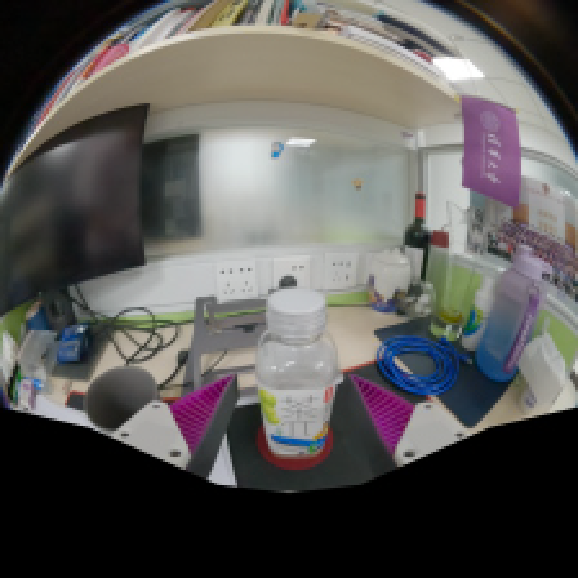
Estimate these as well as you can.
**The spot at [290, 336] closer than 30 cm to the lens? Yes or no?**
yes

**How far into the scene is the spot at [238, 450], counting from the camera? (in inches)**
approx. 7.7 in

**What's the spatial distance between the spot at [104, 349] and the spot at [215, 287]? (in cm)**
approx. 29.0 cm

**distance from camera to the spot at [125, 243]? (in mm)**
approx. 311 mm

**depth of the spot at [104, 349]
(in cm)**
approx. 33.1 cm

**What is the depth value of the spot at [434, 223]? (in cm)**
approx. 57.0 cm

